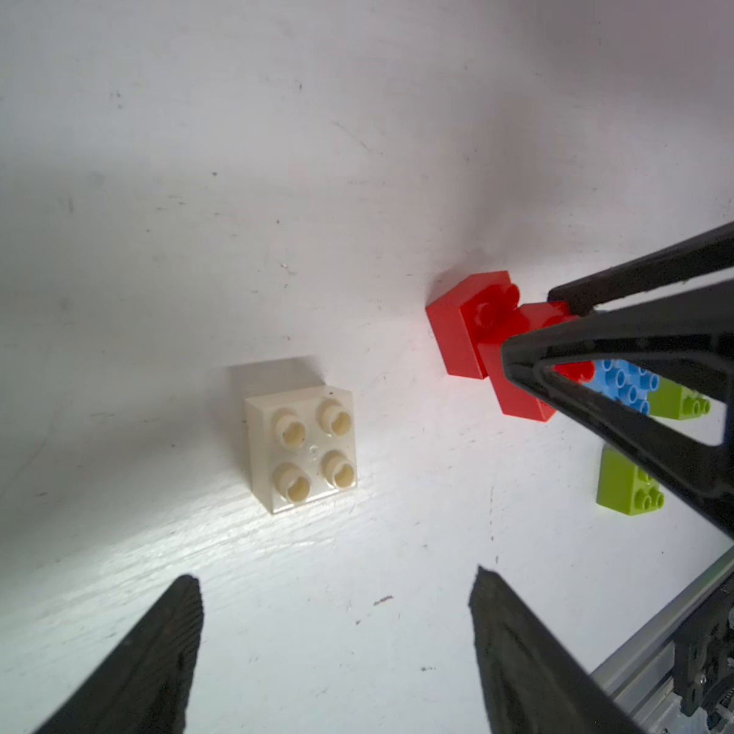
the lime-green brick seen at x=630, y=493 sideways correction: Right 0.166 meters
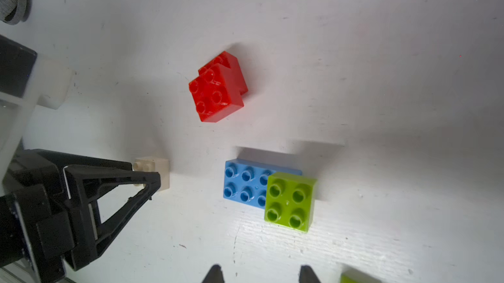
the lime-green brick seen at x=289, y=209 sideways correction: Right 0.022 meters
